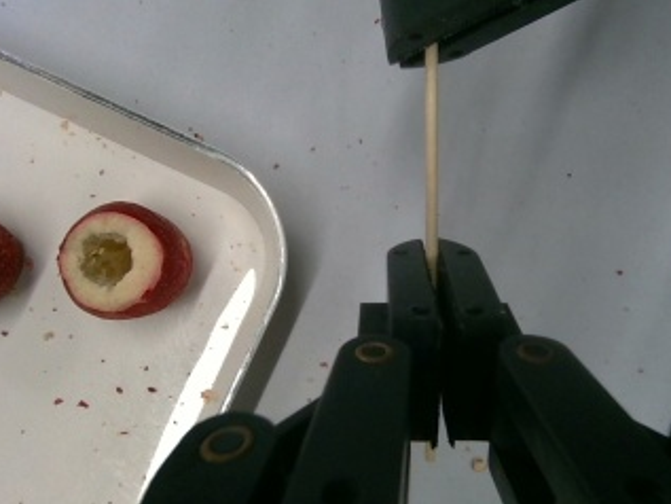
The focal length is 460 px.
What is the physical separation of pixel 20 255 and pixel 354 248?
0.311 ft

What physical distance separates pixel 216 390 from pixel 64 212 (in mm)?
69

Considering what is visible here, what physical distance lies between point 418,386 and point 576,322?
0.080 m

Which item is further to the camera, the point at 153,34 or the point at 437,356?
the point at 153,34

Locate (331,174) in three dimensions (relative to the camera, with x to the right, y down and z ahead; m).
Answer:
(-0.001, -0.023, 0.140)

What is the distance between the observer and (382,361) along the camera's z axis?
0.067 m

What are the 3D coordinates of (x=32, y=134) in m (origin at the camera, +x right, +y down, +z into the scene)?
(-0.089, -0.035, 0.145)

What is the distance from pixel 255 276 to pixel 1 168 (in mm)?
81

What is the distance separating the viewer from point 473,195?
0.444 feet

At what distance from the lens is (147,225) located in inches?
4.73

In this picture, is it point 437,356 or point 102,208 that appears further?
point 102,208

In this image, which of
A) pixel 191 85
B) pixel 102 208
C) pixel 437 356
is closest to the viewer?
pixel 437 356

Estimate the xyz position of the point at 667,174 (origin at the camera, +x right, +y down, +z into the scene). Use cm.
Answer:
(10.1, -2.4, 13.0)

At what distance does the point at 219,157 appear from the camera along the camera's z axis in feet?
0.402

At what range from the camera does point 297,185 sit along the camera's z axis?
14.0cm

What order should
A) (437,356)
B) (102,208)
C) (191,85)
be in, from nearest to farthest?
(437,356) → (102,208) → (191,85)

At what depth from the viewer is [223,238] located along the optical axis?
0.138 metres

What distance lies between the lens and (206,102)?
144 mm

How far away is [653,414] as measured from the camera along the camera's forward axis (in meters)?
0.127

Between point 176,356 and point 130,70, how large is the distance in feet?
0.288

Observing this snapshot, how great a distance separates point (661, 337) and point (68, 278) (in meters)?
0.164

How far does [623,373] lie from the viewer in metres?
0.128

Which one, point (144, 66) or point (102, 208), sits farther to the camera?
point (144, 66)
